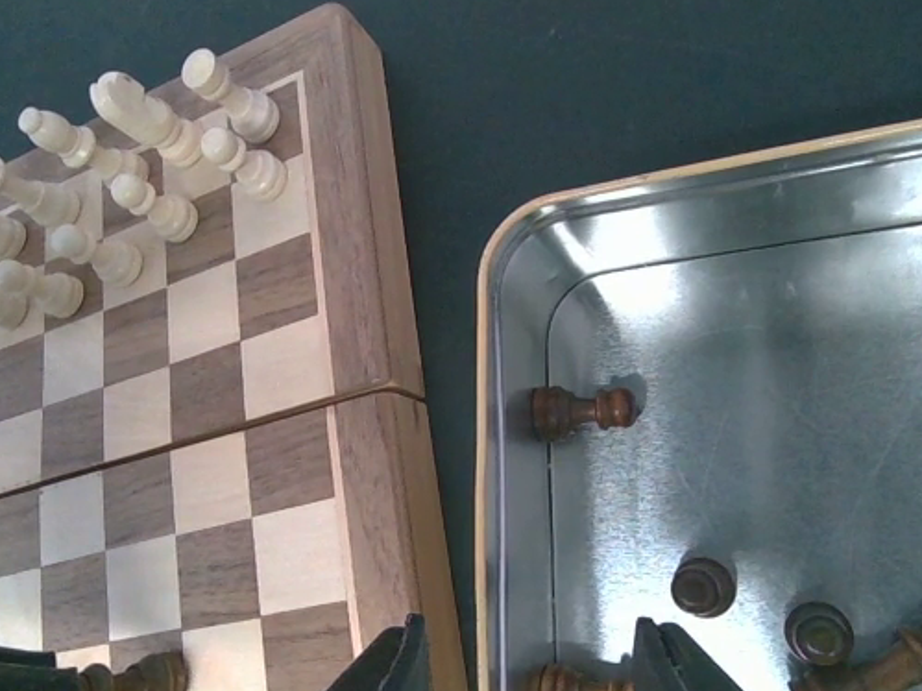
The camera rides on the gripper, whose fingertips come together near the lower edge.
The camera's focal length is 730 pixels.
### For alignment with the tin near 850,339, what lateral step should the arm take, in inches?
Something like 3.4 inches right.

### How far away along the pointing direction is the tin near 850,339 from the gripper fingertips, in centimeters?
11.0 centimeters ahead.

